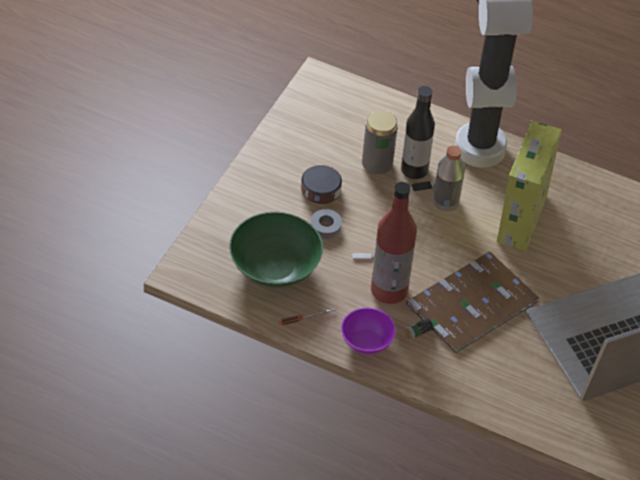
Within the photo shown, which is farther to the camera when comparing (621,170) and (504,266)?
(621,170)

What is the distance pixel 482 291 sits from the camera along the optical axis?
361.6cm

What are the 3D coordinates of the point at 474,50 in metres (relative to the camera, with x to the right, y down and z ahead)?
(0.432, -0.529, 5.091)

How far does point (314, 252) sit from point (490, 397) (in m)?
0.464

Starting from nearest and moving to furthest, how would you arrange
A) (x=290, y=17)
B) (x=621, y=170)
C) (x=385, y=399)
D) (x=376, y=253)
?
(x=376, y=253), (x=385, y=399), (x=621, y=170), (x=290, y=17)

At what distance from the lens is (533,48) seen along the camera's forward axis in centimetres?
510.9

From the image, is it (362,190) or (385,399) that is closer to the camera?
(362,190)

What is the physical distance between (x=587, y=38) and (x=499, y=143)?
55.11 inches

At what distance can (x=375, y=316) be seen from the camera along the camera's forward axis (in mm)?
3540

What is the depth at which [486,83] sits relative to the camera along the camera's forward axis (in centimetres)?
368.9

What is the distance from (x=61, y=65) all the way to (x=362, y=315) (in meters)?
1.745

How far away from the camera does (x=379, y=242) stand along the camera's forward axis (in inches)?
137.17

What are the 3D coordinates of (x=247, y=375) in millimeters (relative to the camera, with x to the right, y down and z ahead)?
(-172, 322, 4325)

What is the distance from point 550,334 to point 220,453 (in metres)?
0.971

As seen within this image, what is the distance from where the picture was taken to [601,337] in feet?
11.659

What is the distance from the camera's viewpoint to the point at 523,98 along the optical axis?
4978 mm

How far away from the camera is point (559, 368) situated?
3516 mm
